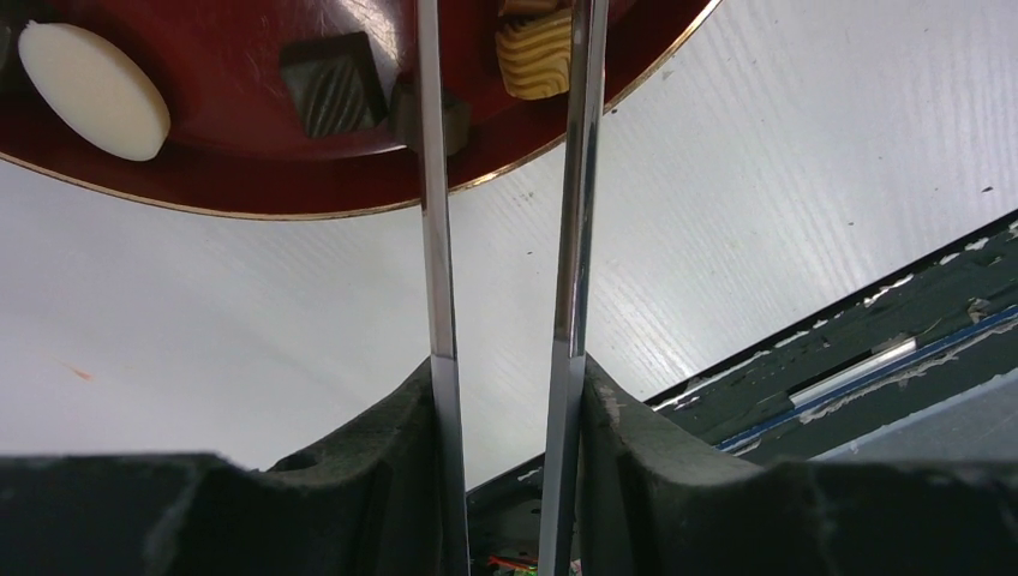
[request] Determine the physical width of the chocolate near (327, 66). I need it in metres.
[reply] 0.026
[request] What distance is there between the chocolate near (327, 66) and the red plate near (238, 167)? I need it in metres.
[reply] 0.052
